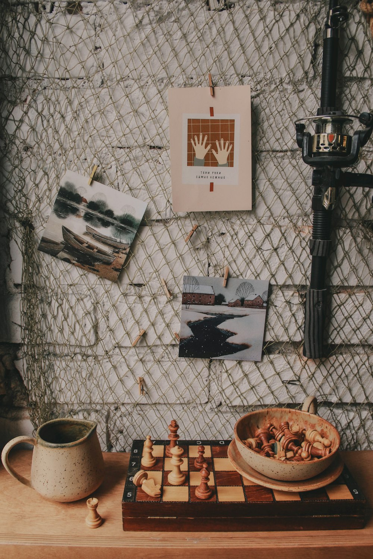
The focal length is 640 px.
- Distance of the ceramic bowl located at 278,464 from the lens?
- 89.5 centimetres.
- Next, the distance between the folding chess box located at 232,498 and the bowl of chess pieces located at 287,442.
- 11.7 centimetres.
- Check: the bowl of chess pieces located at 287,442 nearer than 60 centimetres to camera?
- Nope.
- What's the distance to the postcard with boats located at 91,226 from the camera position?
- 102.8 centimetres.
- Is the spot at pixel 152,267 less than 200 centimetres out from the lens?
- Yep.
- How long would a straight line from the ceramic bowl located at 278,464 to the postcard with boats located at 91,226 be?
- 46.4 centimetres.
